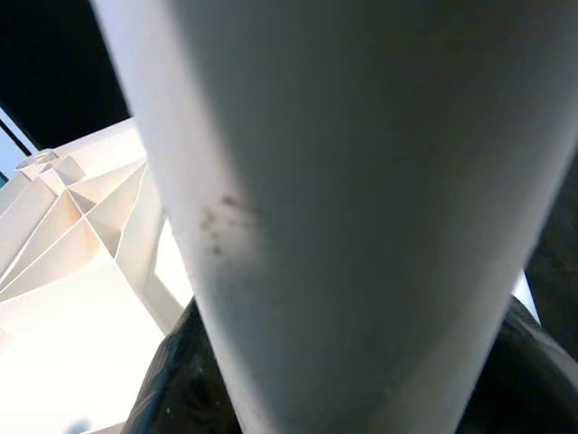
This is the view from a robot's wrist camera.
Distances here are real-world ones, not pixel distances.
Prompt: I want to know how far the spot at pixel 146,266 is from the spot at pixel 303,41.
Response: 21.4 centimetres

Prompt: I want to know how far the spot at pixel 178,71 is from the spot at pixel 230,256.
Response: 3.1 centimetres

Prompt: I want to know how far the spot at pixel 279,328 is from the spot at pixel 250,350.
Response: 0.8 centimetres

Prompt: Check which of the spot at pixel 279,328 and the spot at pixel 143,274 is farther from the camera.
Response: The spot at pixel 143,274

Prompt: Estimate the distance from the camera to the spot at pixel 250,350.
Response: 6.5 centimetres

Prompt: Of the spot at pixel 178,71 and the spot at pixel 146,266, which one is farther from the camera?
Response: The spot at pixel 146,266

Prompt: Looking at this photo, what's the depth of the spot at pixel 230,256?
Response: 6.1 centimetres

Prompt: Let me know the depth of the spot at pixel 303,41.
Response: 5.0 centimetres

